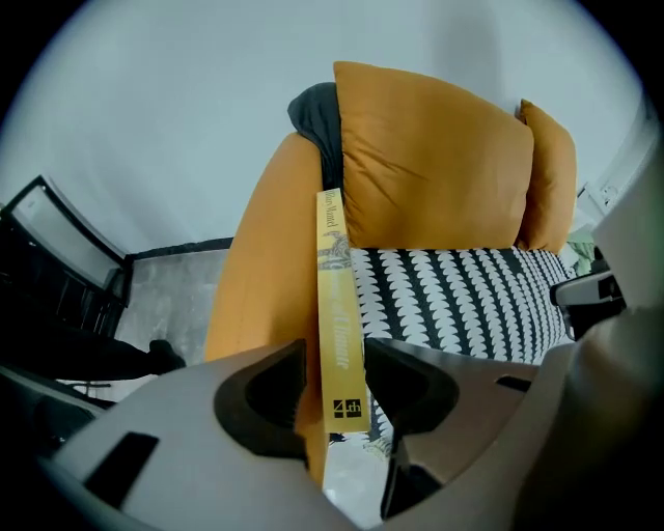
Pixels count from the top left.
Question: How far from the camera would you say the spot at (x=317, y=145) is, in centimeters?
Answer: The camera is 29.8 centimeters from the spot at (x=317, y=145).

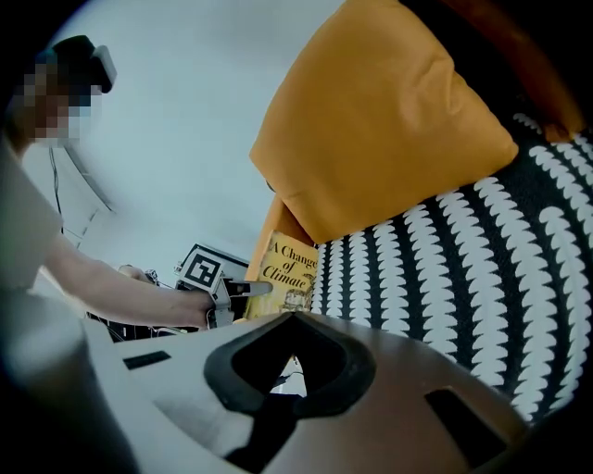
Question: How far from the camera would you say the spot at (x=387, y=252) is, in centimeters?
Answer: The camera is 22.6 centimeters from the spot at (x=387, y=252).

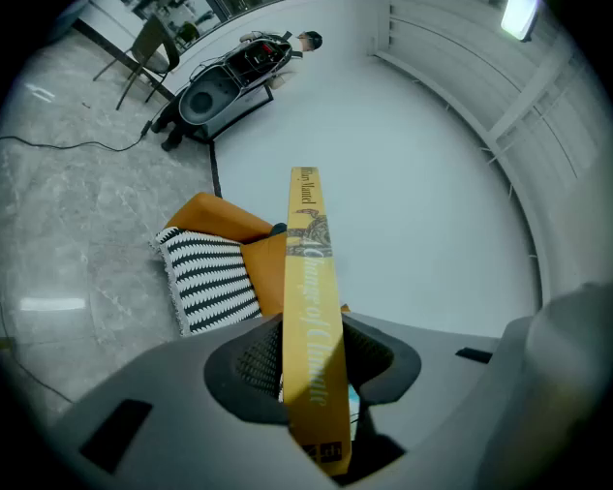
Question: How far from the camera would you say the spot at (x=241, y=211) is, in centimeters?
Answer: The camera is 72.8 centimeters from the spot at (x=241, y=211).

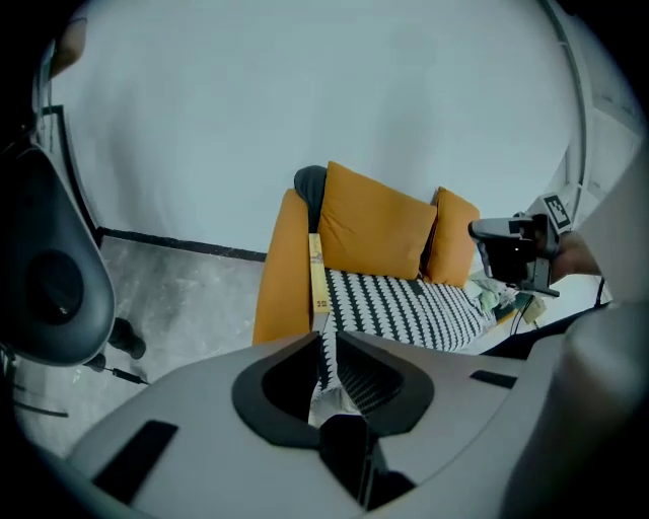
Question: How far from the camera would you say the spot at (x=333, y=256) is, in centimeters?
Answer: The camera is 55.9 centimeters from the spot at (x=333, y=256).

